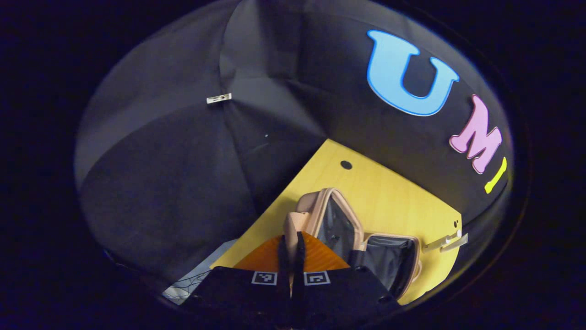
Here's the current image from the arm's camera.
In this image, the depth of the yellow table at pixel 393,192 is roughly 0.482 m.
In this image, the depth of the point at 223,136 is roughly 0.506 m.
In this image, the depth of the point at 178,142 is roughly 0.380 m.
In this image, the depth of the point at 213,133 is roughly 0.470 m.
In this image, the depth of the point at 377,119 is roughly 0.423 m.
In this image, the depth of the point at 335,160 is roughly 0.558 m.
